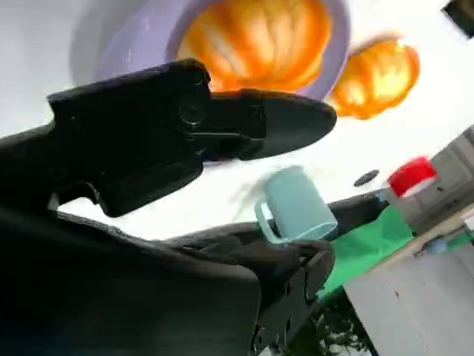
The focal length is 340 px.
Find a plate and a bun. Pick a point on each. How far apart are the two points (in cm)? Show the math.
Plate: pixel (136, 39), depth: about 19.9 cm
Bun: pixel (259, 30), depth: about 20.2 cm
Offset in the image plane: about 7.2 cm
Depth offset = 20.2 - 19.9 = 0.3 cm
Distance = sqrt(offset in the image plane^2 + depth offset^2) = sqrt(7.2^2 + 0.3^2) = 7.2 cm
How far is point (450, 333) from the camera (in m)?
2.190
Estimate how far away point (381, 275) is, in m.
2.316
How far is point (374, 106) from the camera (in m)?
0.336
